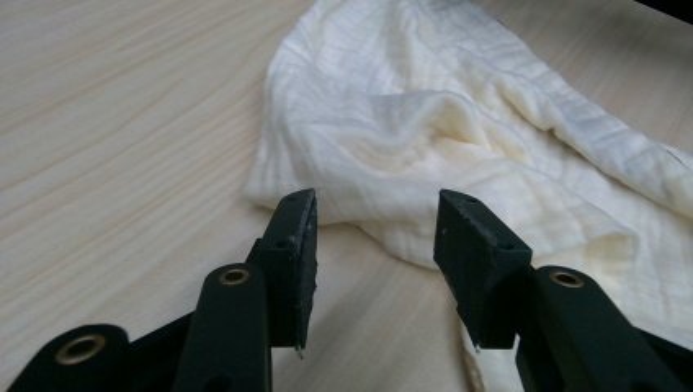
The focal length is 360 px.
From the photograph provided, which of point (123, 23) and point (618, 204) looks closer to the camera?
point (618, 204)

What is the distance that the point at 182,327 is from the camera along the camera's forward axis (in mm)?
64

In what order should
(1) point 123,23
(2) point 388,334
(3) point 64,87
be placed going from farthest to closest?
(1) point 123,23 > (3) point 64,87 > (2) point 388,334

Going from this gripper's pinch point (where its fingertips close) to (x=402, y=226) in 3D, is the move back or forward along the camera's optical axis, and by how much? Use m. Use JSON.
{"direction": "forward", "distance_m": 0.031}

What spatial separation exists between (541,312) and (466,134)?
0.109 meters

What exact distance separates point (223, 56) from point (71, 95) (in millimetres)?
84

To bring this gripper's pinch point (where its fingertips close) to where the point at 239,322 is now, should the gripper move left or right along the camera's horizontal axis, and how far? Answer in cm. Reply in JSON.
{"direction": "left", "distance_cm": 2.7}

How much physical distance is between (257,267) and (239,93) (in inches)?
5.98

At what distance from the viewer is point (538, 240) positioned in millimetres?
131

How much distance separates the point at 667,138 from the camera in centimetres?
19.7

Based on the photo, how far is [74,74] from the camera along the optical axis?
0.656ft

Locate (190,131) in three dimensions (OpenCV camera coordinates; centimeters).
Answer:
(-8.1, -3.4, 18.3)

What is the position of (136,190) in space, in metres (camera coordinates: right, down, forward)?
(-0.097, -0.003, 0.163)

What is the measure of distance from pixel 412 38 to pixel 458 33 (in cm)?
3.3

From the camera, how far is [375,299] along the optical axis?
142 millimetres

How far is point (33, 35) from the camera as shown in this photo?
0.704 feet

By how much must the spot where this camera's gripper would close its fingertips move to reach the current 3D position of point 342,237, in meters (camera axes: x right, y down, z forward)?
(-0.011, 0.011, 0.042)

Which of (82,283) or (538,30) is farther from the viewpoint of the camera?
(538,30)

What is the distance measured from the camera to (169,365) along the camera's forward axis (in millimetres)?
61

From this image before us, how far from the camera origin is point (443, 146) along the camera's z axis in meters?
0.158

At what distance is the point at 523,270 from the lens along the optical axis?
2.76 inches

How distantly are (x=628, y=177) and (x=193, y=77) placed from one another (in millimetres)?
241

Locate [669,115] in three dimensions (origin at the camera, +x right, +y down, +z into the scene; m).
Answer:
(0.189, -0.048, 0.206)

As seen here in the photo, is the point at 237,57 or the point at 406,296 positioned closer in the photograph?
the point at 406,296

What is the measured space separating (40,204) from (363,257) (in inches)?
5.72

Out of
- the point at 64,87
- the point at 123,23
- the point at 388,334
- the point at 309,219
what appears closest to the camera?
the point at 309,219

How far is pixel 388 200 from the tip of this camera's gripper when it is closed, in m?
0.023
